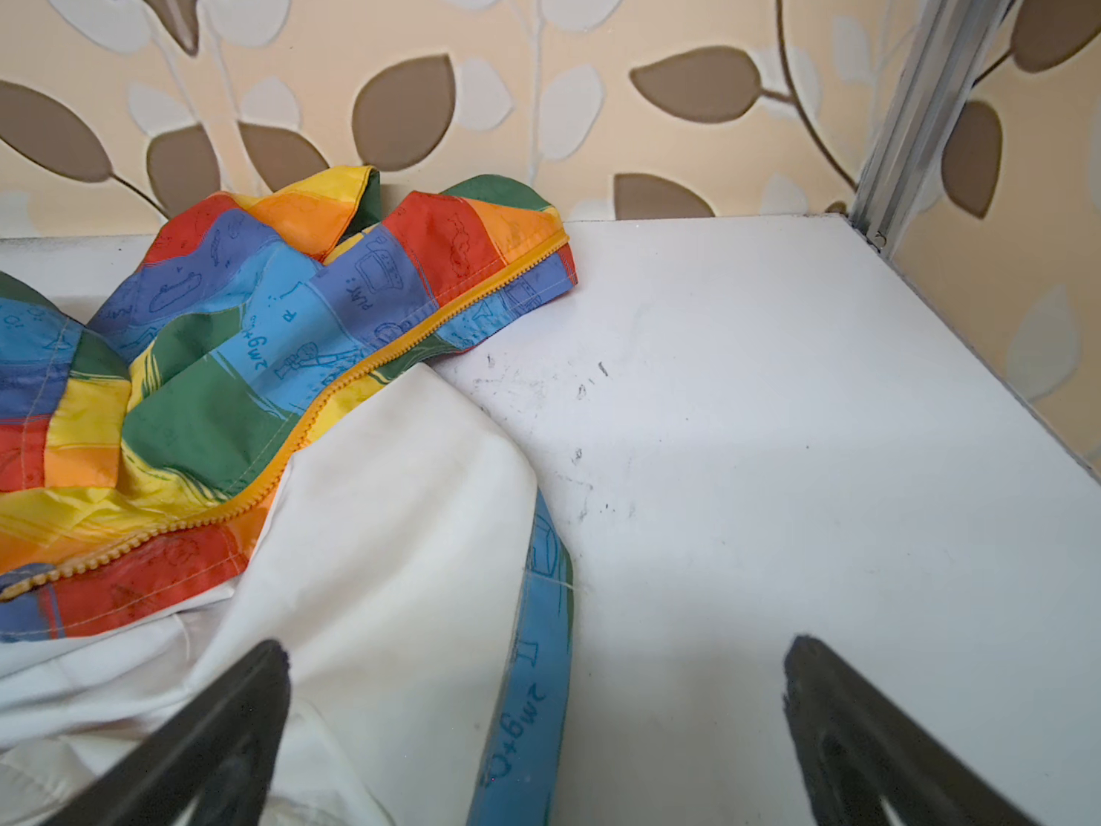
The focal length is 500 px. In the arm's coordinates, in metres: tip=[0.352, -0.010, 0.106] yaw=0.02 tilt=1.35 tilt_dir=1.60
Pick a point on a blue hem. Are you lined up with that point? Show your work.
Blue hem: pixel (531, 708)
Spot straight below the gripper: (537, 797)
Error right in the picture ≈ -0.002 m
Error up in the picture ≈ 0.021 m
Picture right, in the arm's axes = (cos(yaw), sin(yaw)) = (cos(0.02), sin(0.02)) = (1.000, 0.020)
Picture up, in the arm's axes = (-sin(yaw), cos(yaw)) = (-0.020, 1.000)
Move = error right × picture right + error up × picture up = -0.002 × (1.000, 0.020) + 0.021 × (-0.020, 1.000) = (-0.002, 0.021) m
Goal = tip + move = (0.352, -0.010) + (-0.002, 0.021) = (0.350, 0.011) m
Length of the move = √((-0.002)² + 0.021²) = 0.021 m
Lined up (within 0.02 m)? 0.021 ≥ 0.02, so no
